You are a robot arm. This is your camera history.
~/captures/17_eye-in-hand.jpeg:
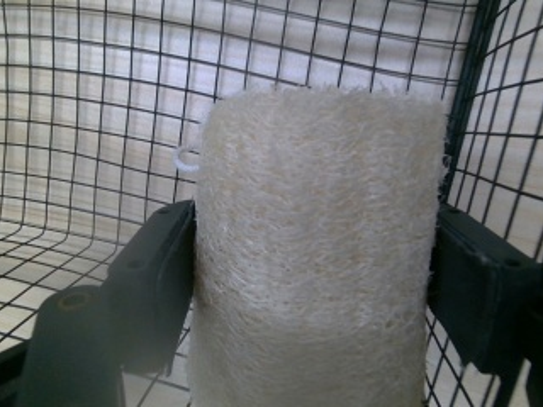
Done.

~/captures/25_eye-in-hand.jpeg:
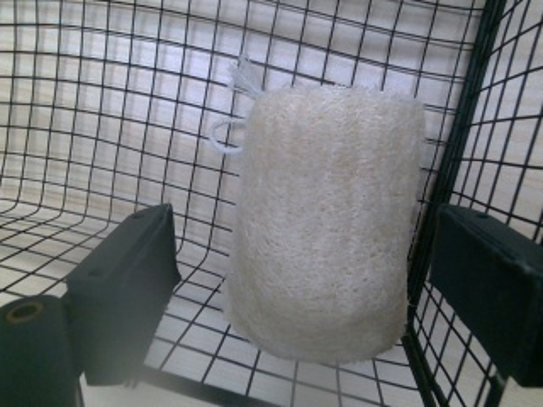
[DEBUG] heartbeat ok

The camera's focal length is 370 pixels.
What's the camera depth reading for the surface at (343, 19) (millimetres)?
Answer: The camera is 152 millimeters from the surface at (343, 19).
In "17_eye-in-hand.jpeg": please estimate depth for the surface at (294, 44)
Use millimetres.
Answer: It's about 146 millimeters away.
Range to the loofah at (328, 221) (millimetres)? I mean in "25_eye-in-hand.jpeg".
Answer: Depth: 102 millimeters.
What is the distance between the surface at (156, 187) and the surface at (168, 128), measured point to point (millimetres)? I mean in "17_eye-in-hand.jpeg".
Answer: Around 28 millimeters.
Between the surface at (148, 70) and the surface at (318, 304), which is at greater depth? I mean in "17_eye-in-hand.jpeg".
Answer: The surface at (148, 70) is deeper.
